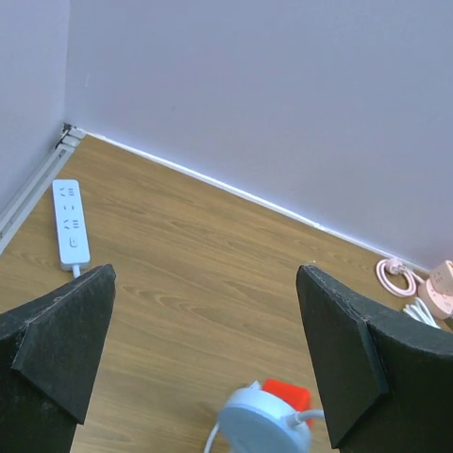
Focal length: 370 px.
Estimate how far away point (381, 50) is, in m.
0.584
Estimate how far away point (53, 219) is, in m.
0.626
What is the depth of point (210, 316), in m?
0.631
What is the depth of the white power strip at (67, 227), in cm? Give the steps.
True size ~ 4.5 cm
Opposite edges: (56, 229), (85, 226)
Size in pixels = sqrt((85 - 56)**2 + (229 - 226)**2) = 29 px
Depth = focal length * true size / size in pixels = 370 * 4.5 / 29 = 57.4 cm
